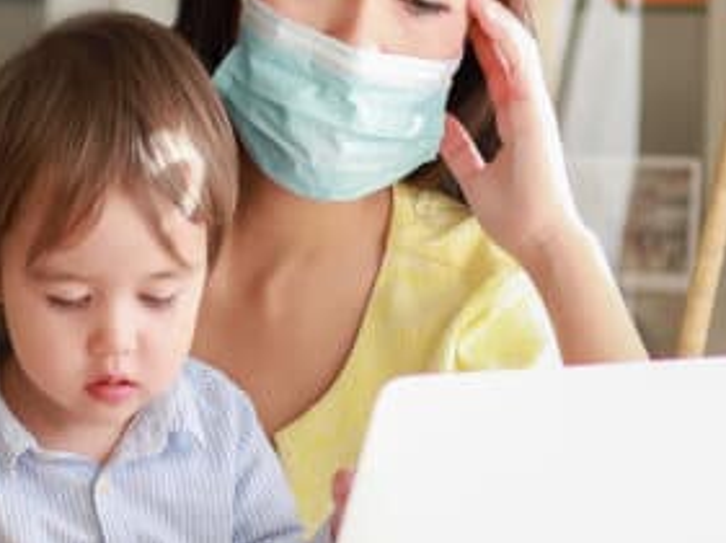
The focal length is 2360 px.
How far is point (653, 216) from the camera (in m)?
2.73
